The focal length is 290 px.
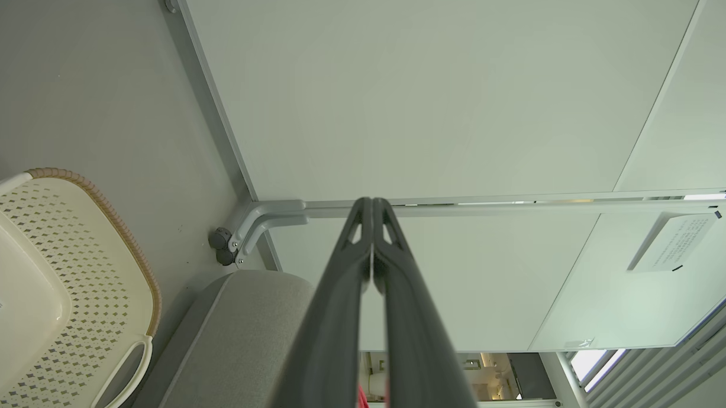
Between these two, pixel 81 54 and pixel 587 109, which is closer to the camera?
pixel 81 54

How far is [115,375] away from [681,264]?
171.2 cm

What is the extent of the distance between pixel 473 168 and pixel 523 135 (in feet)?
0.51

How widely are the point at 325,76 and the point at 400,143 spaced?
0.27m

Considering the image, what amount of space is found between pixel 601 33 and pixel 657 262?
965 millimetres

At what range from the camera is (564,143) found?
2.515 ft

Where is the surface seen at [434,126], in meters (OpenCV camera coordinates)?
(0.192, -0.208, 0.762)

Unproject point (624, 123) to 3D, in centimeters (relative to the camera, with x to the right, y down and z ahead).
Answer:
(67.9, -20.8, 71.8)

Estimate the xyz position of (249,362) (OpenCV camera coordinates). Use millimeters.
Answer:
(-216, 303, 561)

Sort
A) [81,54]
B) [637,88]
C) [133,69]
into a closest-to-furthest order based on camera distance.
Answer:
1. [81,54]
2. [133,69]
3. [637,88]

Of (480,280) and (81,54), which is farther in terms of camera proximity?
(480,280)

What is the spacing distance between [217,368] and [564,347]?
157.0cm

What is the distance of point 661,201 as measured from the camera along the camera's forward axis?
0.88 meters

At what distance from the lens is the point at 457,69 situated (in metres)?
0.67

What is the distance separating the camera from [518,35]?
1.997 ft

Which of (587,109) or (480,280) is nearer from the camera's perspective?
(587,109)

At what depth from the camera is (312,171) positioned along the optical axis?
2.880ft

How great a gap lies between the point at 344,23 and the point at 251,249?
70.5cm

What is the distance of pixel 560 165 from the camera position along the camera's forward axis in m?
0.81

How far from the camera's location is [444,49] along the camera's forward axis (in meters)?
0.64

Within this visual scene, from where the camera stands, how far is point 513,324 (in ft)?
4.40

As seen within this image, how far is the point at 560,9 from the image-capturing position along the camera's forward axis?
569mm

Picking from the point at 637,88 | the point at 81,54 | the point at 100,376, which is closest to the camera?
the point at 100,376
